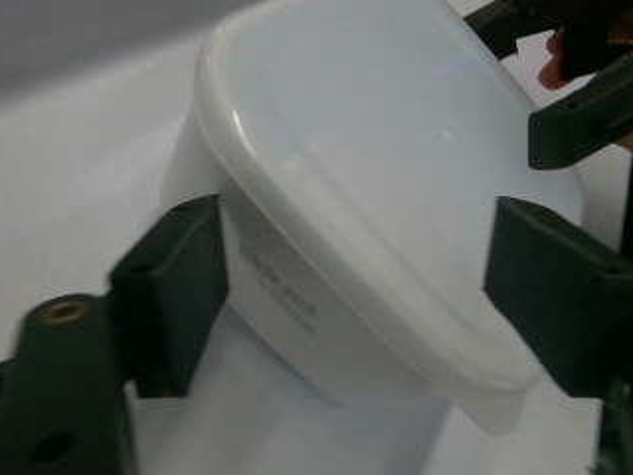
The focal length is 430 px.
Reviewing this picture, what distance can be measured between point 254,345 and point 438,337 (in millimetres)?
65

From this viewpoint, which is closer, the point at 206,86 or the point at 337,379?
the point at 206,86

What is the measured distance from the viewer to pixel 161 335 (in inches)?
2.70

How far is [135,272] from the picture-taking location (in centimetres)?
6.9

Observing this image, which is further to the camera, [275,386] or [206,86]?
[275,386]

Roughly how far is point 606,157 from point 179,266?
37.1 centimetres

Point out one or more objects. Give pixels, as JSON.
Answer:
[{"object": "container", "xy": [374, 169]}]

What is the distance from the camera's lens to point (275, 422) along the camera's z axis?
5.15 inches

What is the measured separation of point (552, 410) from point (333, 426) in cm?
11.2

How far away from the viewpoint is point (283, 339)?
13.4 cm

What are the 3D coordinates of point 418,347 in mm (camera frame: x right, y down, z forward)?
(23, 25, 96)

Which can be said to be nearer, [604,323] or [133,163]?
[604,323]

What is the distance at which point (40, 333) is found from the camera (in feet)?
0.202

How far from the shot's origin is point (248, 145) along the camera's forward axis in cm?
9.4

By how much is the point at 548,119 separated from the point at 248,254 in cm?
10.1

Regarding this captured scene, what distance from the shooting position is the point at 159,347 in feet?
0.227

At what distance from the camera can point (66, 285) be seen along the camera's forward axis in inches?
4.81

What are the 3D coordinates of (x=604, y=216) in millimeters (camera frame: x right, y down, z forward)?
(200, -14, 291)
